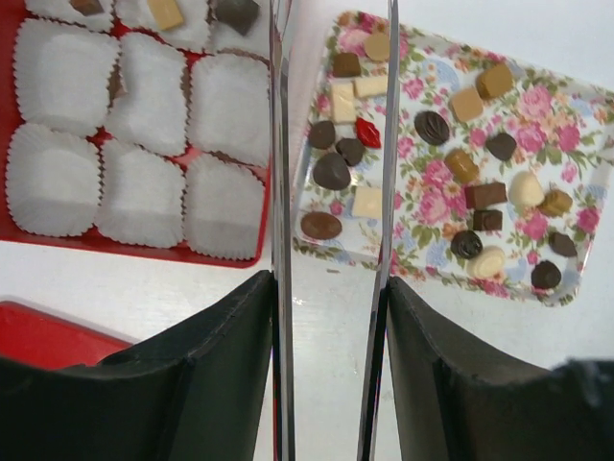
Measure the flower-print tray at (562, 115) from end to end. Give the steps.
True size ≈ 21.4 cm
Edge pixels: (457, 285), (517, 61)
Size in pixels = √((517 - 457)² + (285 - 61)²) = 232 px
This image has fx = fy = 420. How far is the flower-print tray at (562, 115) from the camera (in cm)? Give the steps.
Depth = focal length · true size / size in pixels = 420 · 21.4 / 232 = 38.7 cm
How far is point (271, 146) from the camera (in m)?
0.36
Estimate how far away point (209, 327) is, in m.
0.09
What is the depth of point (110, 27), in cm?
32.3
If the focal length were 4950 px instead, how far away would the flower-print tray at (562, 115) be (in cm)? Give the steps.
Depth = focal length · true size / size in pixels = 4950 · 21.4 / 232 = 456.6 cm
